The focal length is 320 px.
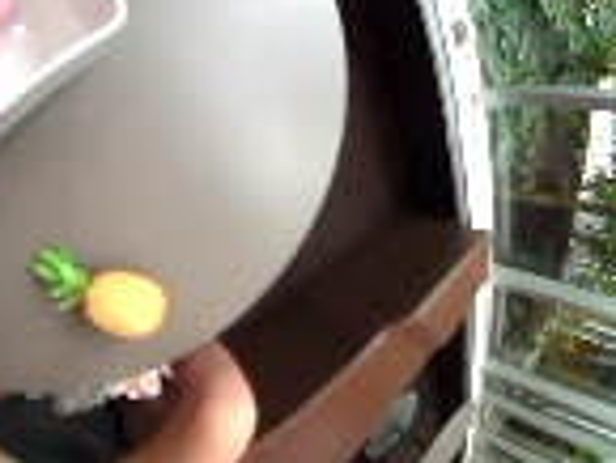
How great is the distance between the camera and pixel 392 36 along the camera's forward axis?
4.077ft

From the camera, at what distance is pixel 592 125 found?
104.8cm

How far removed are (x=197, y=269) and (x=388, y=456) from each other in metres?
2.612

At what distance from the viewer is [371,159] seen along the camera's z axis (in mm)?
1376

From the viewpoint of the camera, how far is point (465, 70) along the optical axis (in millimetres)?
1266

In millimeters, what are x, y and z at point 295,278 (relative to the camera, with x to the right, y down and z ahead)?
(-49, 180, 1227)

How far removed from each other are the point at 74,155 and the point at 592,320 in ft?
7.922

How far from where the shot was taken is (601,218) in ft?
4.097

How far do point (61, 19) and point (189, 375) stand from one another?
1.870 ft

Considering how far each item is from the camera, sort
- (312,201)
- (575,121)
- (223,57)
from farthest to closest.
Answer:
(575,121)
(312,201)
(223,57)

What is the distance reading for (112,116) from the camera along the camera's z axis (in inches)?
14.44

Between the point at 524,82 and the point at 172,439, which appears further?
the point at 524,82

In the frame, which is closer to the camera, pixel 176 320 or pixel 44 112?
pixel 44 112

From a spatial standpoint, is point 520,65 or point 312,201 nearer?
point 312,201

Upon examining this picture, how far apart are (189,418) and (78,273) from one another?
0.285m

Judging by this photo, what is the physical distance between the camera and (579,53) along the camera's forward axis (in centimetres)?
91.9

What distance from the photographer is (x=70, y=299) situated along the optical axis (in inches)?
13.81

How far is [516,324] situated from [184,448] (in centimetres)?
237.3

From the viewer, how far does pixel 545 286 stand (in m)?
1.669

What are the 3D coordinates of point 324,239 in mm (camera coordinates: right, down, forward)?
(68, 35, 1288)

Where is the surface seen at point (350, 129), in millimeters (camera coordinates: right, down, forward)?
(175, -419, 1274)

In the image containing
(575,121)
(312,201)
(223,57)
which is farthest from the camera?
(575,121)

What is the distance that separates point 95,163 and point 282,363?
78.5 cm
